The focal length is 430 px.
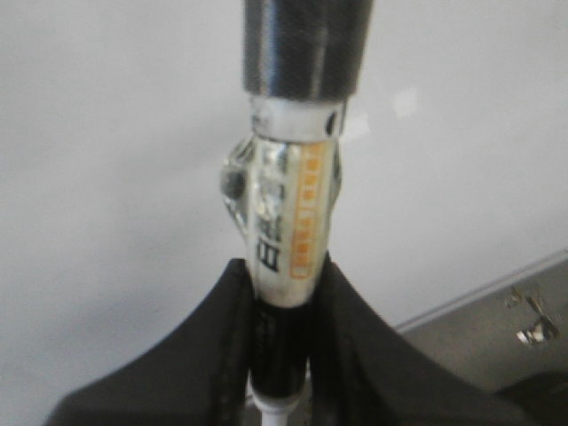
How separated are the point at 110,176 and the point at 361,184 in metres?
0.140

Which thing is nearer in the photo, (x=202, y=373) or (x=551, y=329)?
(x=202, y=373)

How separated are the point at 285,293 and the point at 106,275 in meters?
0.182

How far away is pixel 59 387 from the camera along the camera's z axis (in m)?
0.298

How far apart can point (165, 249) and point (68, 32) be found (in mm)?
126

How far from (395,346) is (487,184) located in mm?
248

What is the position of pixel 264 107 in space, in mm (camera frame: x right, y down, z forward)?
(-4, -15, 79)

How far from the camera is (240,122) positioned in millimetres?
212

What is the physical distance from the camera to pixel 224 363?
2.75 inches

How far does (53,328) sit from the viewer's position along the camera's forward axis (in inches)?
10.35

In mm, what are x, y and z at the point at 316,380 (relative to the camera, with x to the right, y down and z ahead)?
(7, 43, 100)

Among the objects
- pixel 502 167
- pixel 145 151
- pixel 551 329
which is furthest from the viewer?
pixel 551 329

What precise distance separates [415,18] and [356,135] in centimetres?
6.4

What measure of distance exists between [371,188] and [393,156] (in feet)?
0.080

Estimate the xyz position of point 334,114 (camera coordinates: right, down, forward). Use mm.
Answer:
(9, -14, 80)

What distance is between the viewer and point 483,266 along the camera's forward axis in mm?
359

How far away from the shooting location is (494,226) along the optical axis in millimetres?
329

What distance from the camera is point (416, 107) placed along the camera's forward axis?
23.8 cm

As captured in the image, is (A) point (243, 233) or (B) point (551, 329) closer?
(A) point (243, 233)

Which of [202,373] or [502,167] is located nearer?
[202,373]

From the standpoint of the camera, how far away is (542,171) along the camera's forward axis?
0.303 meters

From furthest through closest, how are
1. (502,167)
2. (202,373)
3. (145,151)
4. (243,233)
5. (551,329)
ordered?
1. (551,329)
2. (502,167)
3. (145,151)
4. (243,233)
5. (202,373)

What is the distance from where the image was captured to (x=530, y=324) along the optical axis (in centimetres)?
99.4
